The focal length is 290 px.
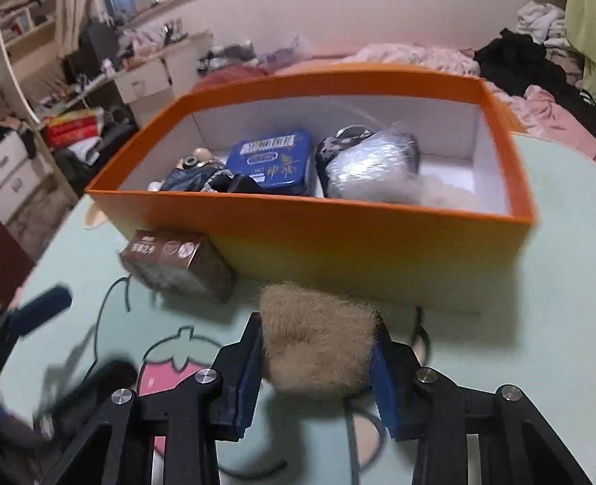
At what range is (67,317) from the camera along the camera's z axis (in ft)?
0.604

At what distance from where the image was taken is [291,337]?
0.099 metres

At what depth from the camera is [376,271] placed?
0.120m

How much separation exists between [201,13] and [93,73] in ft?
2.669

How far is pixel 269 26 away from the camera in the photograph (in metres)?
1.150

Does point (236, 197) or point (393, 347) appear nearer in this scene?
point (393, 347)

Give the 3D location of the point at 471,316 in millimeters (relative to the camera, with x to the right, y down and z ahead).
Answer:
(86, 37, 124)

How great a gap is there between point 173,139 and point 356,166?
0.171 meters

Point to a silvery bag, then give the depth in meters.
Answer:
(369, 168), 0.129 meters

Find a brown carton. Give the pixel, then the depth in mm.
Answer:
(178, 265), 131 mm

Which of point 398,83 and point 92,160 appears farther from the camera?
point 92,160

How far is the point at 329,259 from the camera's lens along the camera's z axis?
125 mm

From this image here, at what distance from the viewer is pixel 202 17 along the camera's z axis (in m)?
1.157

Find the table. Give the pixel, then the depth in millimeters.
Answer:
(526,349), 103 millimeters

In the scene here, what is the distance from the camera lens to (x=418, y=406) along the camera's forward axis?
0.213 ft

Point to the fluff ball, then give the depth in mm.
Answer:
(318, 341), 97 mm

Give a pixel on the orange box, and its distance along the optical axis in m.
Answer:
(361, 236), 0.105 m

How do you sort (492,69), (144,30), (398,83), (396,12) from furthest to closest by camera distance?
(144,30) → (396,12) → (492,69) → (398,83)

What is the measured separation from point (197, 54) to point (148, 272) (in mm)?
1493

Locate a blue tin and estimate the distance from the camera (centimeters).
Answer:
(269,160), 19.8 centimeters

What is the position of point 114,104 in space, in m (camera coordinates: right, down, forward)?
(-1.098, -0.811, 1.335)

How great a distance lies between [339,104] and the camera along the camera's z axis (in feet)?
0.638

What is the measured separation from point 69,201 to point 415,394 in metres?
2.071
